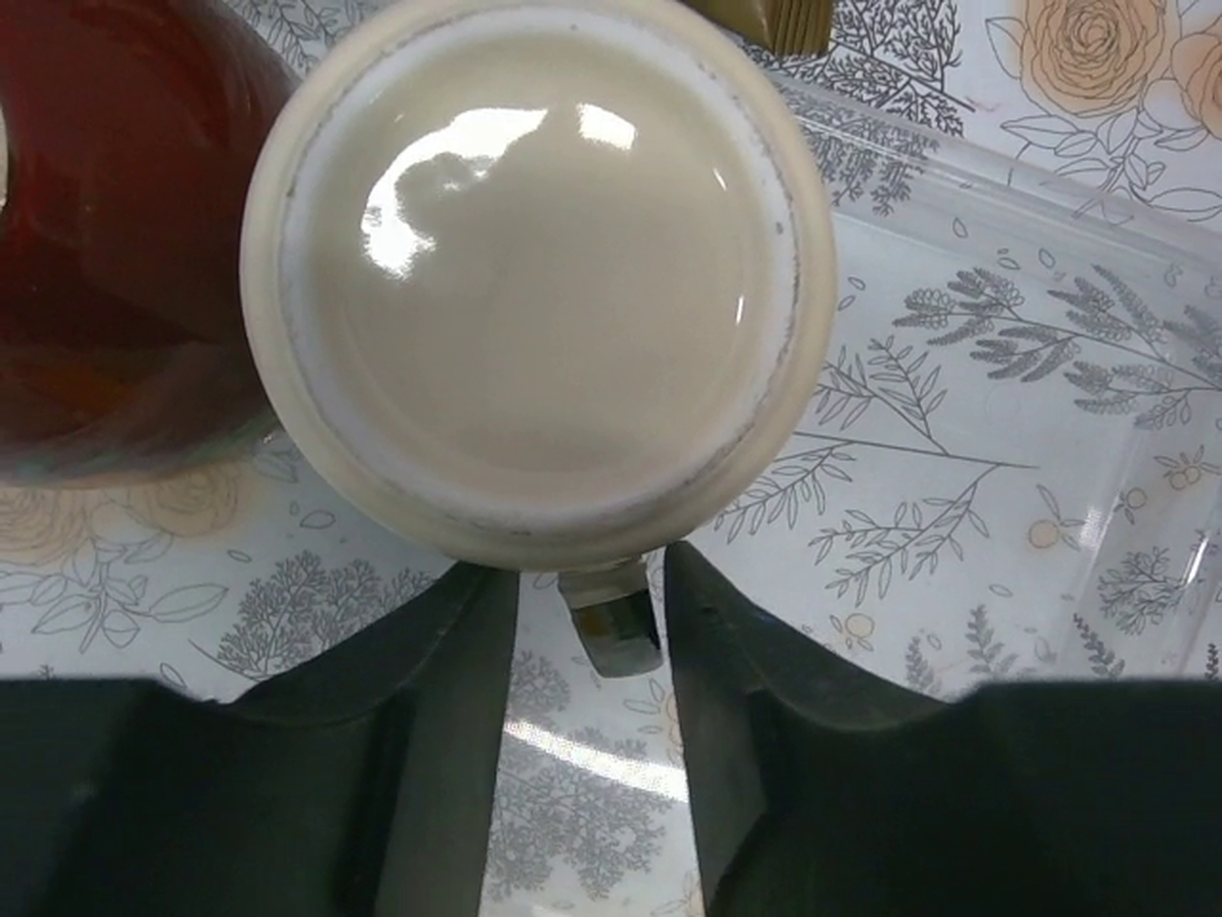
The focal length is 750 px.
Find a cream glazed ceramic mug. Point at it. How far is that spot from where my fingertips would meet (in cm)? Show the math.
Where the fingertips would meet: pixel (589, 556), depth ≈ 14.9 cm
Cream glazed ceramic mug: pixel (541, 256), depth ≈ 9.8 cm
Forward = object depth − fingertip depth = 9.8 − 14.9 = -5.1 cm
Right of the fingertips ≈ -0.6 cm
Down from the fingertips ≈ -4.5 cm
Total distance = √(forward² + right² + down²) = √((-5.1)² + (-0.6)² + (-4.5)²) = 6.8 cm
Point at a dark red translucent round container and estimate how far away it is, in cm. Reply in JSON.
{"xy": [138, 104], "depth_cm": 10.9}
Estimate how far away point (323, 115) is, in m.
0.093
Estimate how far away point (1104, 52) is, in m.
0.183
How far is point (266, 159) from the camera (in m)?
0.096
